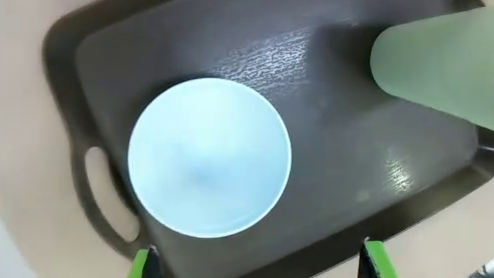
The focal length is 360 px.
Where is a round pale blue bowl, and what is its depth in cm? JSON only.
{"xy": [209, 146], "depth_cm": 28.0}
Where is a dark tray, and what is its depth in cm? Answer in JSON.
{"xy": [284, 18], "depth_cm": 29.1}
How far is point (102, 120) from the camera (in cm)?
26.8
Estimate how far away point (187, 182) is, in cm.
27.3
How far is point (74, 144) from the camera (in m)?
0.242
